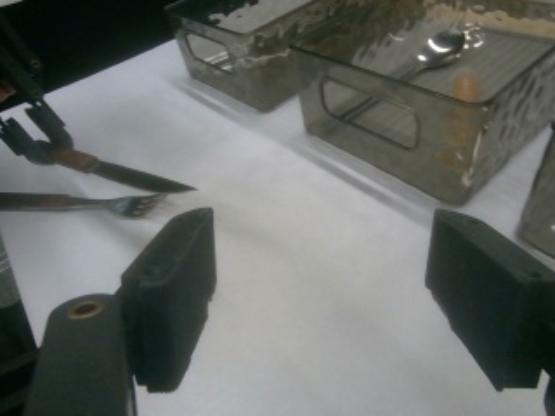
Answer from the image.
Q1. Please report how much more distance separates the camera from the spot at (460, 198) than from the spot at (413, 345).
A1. 5.0 cm.

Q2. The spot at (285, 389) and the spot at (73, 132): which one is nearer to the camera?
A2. The spot at (285, 389).

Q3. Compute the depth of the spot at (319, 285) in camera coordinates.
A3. 22.0 cm.

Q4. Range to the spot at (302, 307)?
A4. 21.2 cm.

